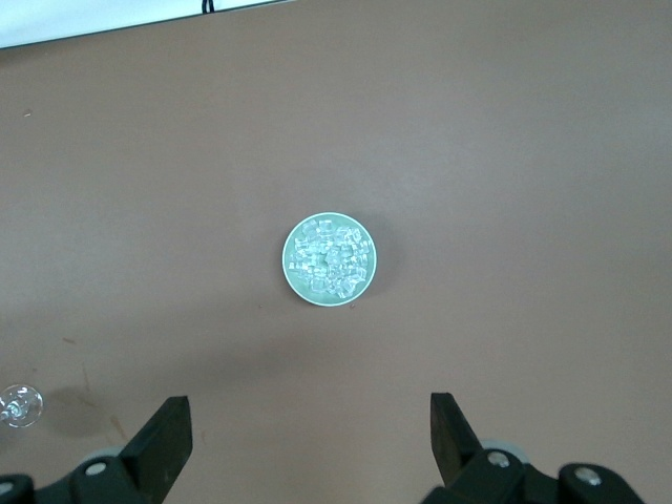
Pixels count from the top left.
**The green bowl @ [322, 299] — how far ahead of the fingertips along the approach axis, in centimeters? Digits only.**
43.5

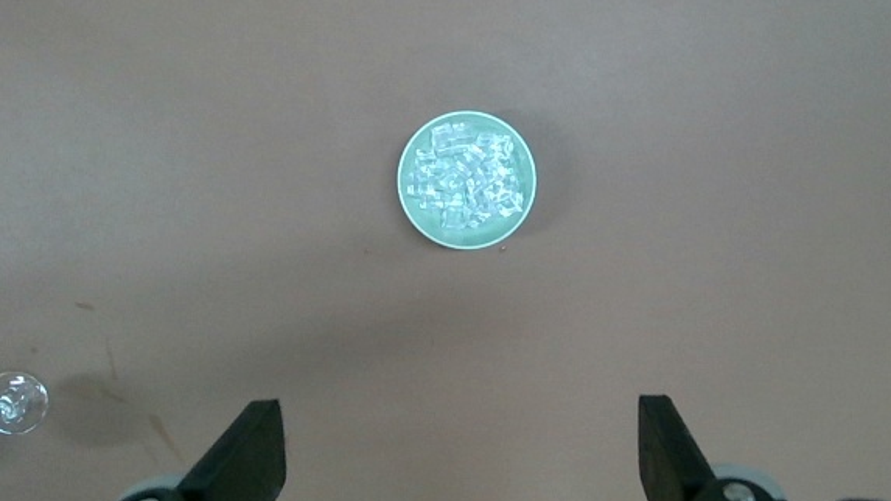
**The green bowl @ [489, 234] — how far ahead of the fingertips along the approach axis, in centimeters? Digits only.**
44.2

